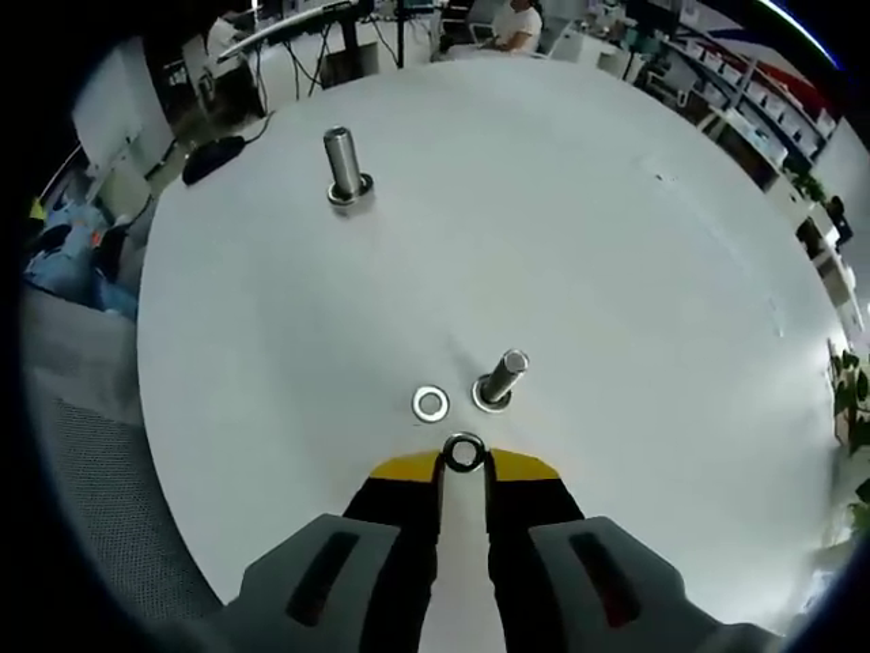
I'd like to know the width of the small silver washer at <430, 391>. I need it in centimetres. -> Roughly 1.9 cm.
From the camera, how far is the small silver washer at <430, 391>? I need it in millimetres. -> I'd say 147 mm.
